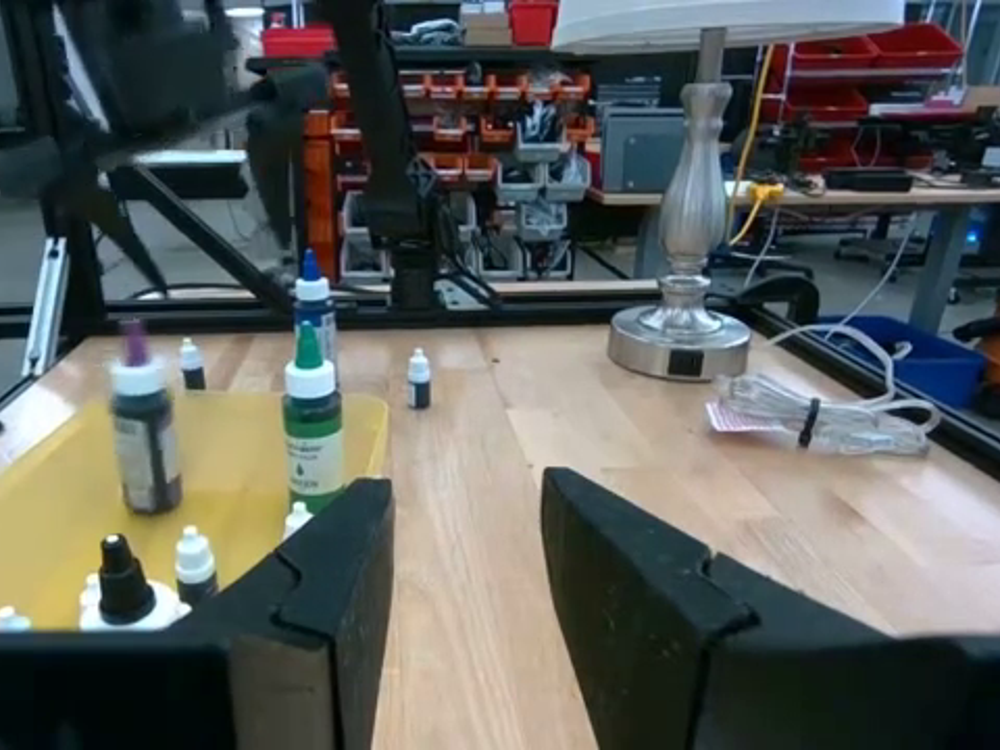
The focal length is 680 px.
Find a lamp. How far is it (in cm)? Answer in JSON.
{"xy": [680, 342], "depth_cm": 59.1}
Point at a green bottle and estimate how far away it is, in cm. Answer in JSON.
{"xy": [313, 426], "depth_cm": 36.7}
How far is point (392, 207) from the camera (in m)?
0.66
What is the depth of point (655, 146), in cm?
215.6
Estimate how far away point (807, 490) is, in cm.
42.7
